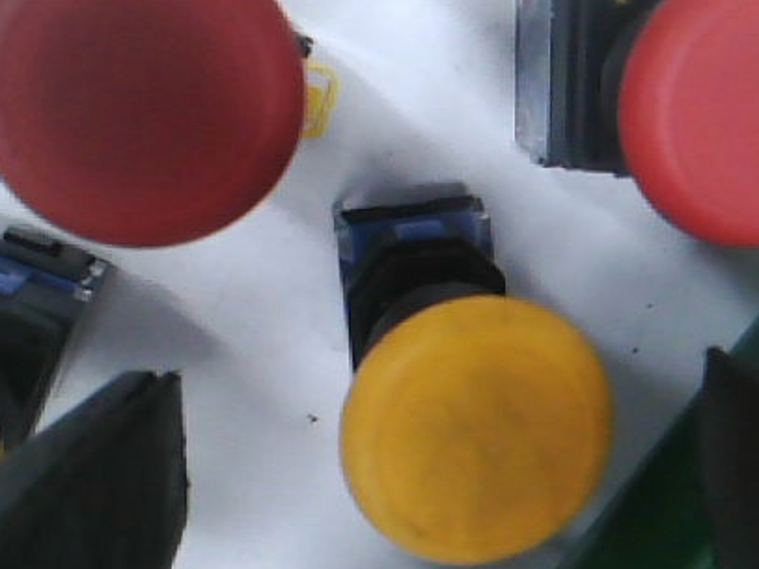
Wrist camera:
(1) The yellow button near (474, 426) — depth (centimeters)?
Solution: around 12.2 centimeters
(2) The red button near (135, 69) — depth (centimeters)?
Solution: around 10.5 centimeters
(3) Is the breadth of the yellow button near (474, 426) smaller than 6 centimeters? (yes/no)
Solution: yes
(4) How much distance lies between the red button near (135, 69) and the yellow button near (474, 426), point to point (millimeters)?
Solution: around 62 millimeters
